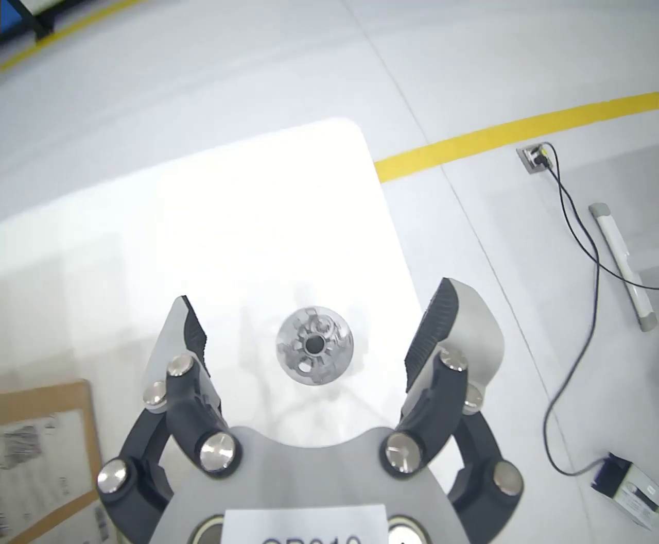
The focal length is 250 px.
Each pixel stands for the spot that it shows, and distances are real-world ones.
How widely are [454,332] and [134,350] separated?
29.1 cm

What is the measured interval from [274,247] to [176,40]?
1613mm

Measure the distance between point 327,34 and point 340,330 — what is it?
1487 mm

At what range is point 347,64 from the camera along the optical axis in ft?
3.610

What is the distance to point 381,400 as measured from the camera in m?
0.222

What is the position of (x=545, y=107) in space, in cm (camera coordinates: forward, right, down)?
(101.3, 93.3, -65.0)

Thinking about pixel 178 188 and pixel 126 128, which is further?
pixel 126 128

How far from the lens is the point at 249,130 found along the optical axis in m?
1.027

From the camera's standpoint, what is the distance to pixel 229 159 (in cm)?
28.6

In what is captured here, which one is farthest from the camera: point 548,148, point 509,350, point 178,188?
point 548,148

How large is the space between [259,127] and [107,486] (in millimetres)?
1167

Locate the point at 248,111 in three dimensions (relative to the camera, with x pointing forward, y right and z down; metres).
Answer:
(1.062, -0.346, -0.635)

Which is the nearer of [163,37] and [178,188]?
[178,188]

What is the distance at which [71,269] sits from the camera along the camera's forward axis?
26.1 centimetres

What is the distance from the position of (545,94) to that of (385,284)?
1.412 m

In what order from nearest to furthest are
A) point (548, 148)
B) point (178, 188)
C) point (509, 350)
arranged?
point (178, 188) → point (509, 350) → point (548, 148)

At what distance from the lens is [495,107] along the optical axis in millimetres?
1021

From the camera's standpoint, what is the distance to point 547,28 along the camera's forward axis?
3.752 ft

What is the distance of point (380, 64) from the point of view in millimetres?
1095

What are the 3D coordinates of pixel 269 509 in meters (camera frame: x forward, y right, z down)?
(0.048, -0.012, 0.052)

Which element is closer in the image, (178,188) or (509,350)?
(178,188)

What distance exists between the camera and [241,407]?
0.223 m

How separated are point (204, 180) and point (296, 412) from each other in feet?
0.857
